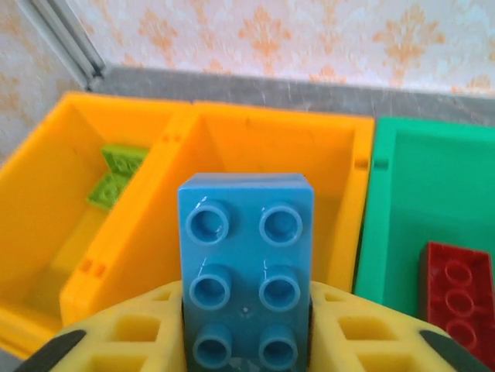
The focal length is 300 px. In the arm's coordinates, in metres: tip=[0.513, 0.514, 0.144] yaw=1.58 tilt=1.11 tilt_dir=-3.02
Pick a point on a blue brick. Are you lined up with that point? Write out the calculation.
Blue brick: at (246, 272)
Where the gripper would land if it went straight down: (251, 297)
Gap right in the image ≈ 0.004 m
Gap up in the image ≈ -0.002 m
Image right, in the arm's axes = (cos(yaw), sin(yaw)) = (cos(1.58), sin(1.58)) = (-0.009, 1.000)
Image up, in the arm's axes = (-sin(yaw), cos(yaw)) = (-1.000, -0.009)
Move = gap right × image right + gap up × image up = 0.004 × (-0.009, 1.000) + (-0.002) × (-1.000, -0.009) = (0.002, 0.004) m
Goal = tip + move = (0.513, 0.514) + (0.002, 0.004) = (0.515, 0.518) m
Length of the move = √(0.002² + 0.004²) = 0.004 m
Lined up (within 0.02 m)? 0.004 < 0.02, so yes
